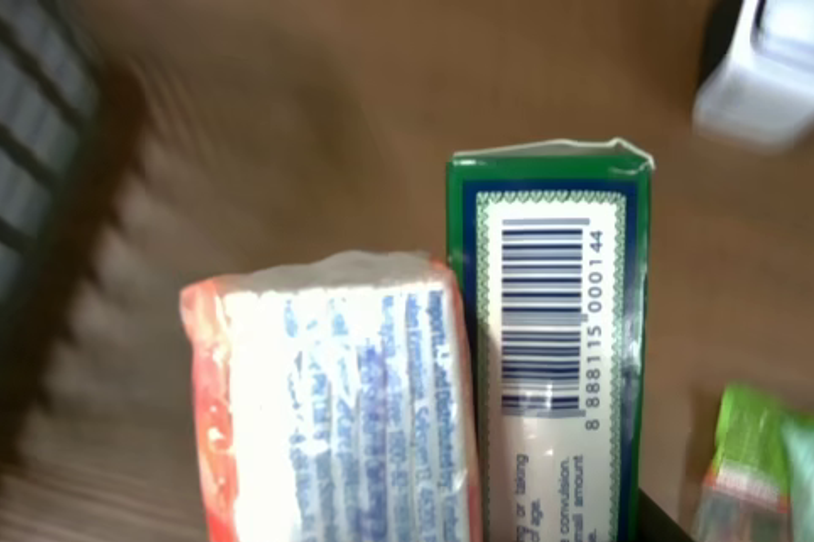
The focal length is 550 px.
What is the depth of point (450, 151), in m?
0.383
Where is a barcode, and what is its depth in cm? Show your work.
Position in the image: (542, 242)
Endpoints: (542, 416), (545, 218)
Span in the image = sqrt((545 - 542)**2 + (416 - 218)**2) = 198 px
True span ~ 2.5 cm
Distance from the camera = focal length * true span / span in the image = 550 * 2.5 / 198 = 6.9 cm
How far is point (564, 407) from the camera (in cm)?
7.0
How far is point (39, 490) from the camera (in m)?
0.297
